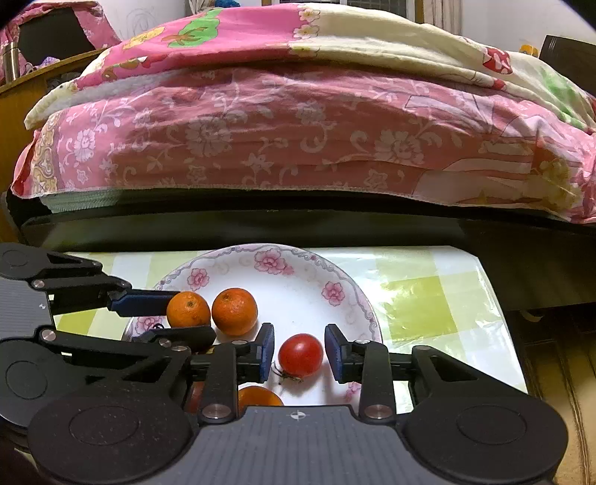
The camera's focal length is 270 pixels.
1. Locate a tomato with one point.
<301, 354>
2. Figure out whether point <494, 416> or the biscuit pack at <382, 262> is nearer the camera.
Not in the image.
